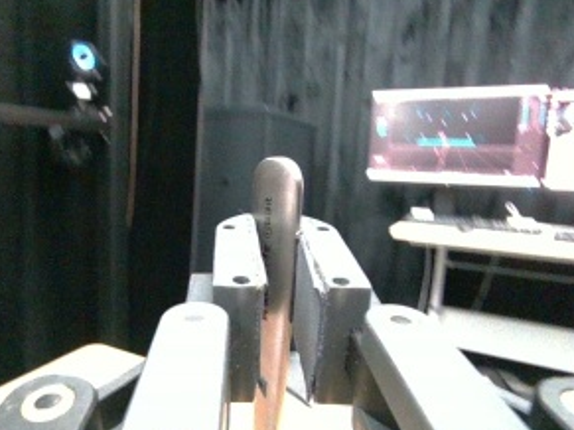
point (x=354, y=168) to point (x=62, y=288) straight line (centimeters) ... 138
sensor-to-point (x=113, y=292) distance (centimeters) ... 150
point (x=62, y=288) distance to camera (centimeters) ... 138
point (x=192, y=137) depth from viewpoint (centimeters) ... 145
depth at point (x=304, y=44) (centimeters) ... 216
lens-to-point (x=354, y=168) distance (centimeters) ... 210
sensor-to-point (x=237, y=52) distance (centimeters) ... 230
